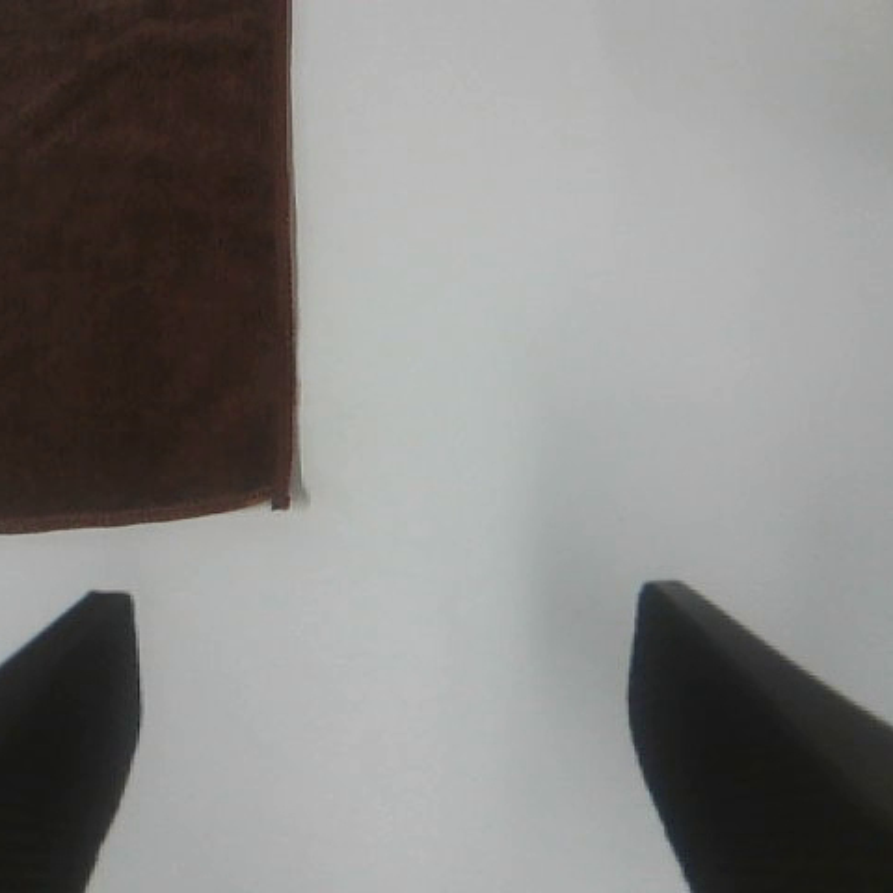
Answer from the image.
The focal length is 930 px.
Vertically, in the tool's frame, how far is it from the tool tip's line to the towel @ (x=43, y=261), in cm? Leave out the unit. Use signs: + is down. -0.5
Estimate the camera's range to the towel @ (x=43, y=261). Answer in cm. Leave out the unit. 32.9
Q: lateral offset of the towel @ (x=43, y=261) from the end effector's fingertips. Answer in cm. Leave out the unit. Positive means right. -11.3
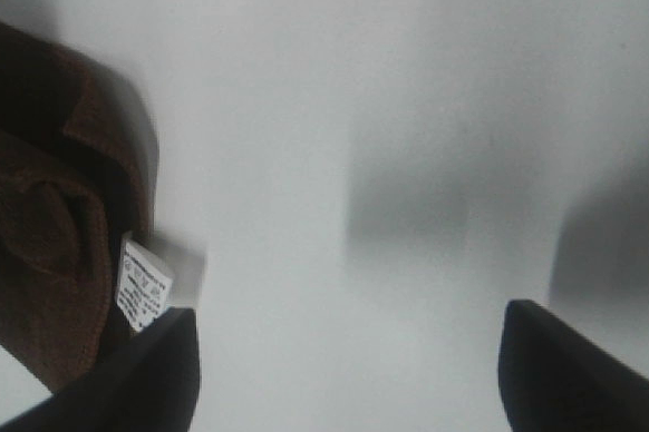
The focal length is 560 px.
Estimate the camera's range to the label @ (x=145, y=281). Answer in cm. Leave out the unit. 20.0
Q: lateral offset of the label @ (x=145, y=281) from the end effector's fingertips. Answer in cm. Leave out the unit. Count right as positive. -7.0
